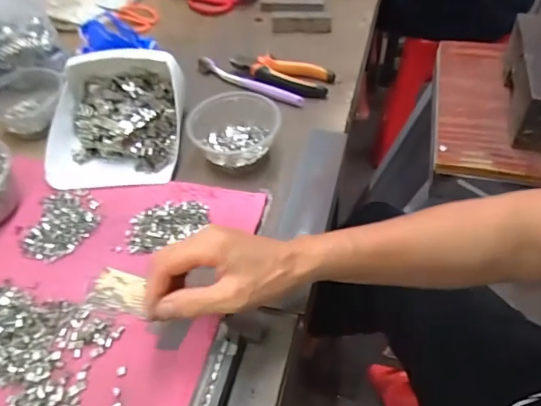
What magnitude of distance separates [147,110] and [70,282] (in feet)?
0.705

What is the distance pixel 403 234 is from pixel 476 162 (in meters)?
0.251

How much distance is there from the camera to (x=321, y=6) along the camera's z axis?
77.5cm

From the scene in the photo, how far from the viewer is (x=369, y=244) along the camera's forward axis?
1.217ft

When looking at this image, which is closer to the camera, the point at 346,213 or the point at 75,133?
the point at 75,133

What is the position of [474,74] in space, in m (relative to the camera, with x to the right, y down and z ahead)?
(0.319, -0.200, 0.690)

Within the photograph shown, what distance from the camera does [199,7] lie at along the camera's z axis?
0.801 metres

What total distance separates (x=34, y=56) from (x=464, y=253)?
1.991 ft

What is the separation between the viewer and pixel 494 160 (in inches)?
22.14

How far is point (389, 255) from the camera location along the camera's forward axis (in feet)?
1.225

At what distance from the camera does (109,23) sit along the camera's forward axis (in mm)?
651

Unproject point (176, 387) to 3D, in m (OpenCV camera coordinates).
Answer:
(-0.076, 0.150, 0.372)

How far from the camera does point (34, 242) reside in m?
0.467

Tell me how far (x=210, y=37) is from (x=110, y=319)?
0.517 meters

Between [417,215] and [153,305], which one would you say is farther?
[417,215]

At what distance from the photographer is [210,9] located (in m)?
0.798

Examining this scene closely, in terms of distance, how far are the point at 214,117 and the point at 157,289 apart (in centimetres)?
27.3

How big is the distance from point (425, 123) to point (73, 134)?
2.048 feet

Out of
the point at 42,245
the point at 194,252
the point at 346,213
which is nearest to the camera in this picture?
the point at 194,252

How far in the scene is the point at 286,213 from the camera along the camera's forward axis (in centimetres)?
48.5

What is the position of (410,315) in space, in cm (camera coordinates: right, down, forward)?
(18.3, 14.6, 58.6)

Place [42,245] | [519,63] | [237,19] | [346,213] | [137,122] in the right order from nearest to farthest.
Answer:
[42,245] → [137,122] → [519,63] → [237,19] → [346,213]

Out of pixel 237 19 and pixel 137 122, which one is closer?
pixel 137 122
